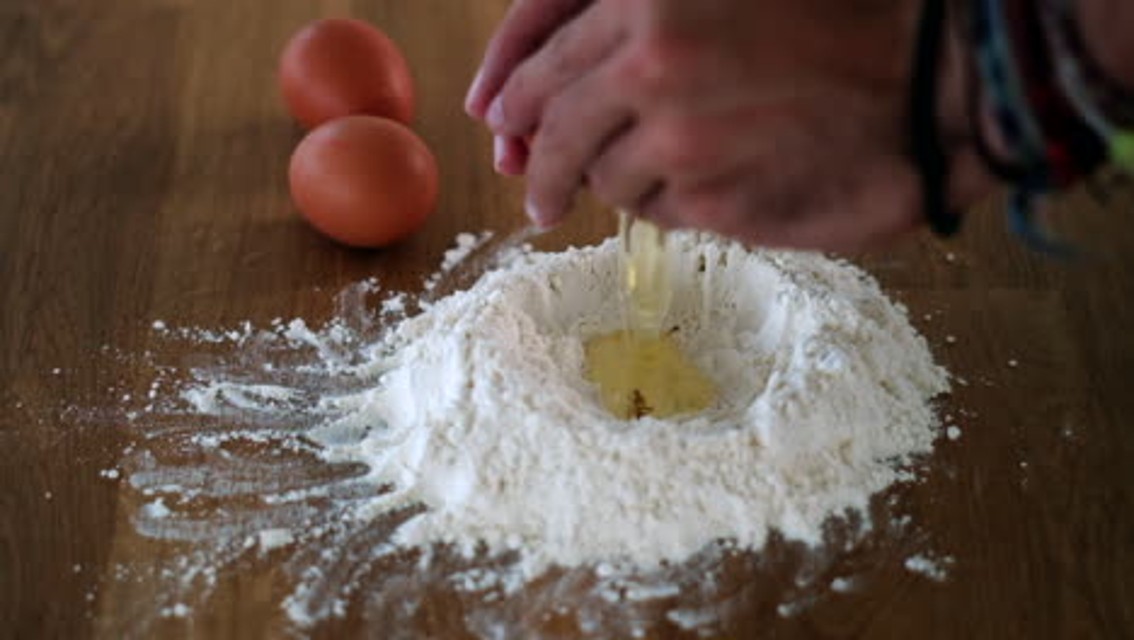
(1) Estimate the physical length of the pile of white powder at column 643, row 478 from the picture. In millimetres, please. A rough figure will do.
Solution: 235 millimetres
